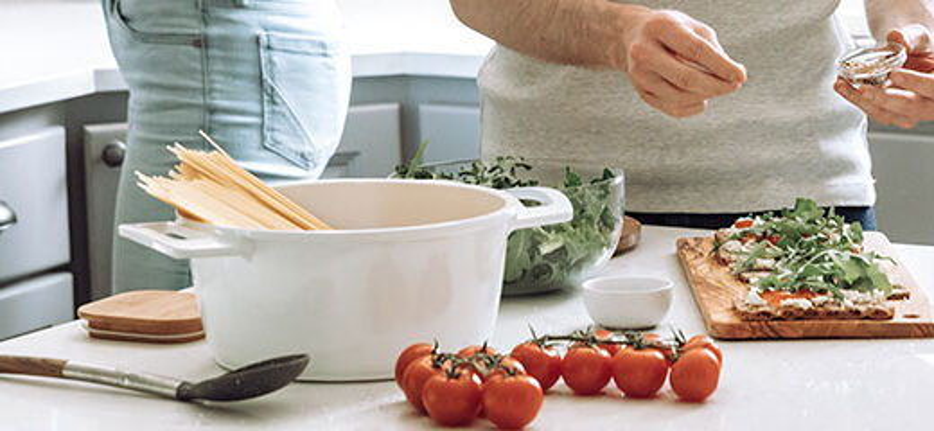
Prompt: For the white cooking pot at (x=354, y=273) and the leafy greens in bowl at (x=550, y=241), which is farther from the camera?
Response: the leafy greens in bowl

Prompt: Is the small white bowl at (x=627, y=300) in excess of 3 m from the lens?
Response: no

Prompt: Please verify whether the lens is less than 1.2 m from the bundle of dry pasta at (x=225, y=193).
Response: no

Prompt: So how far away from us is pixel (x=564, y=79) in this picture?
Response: 2.51 m

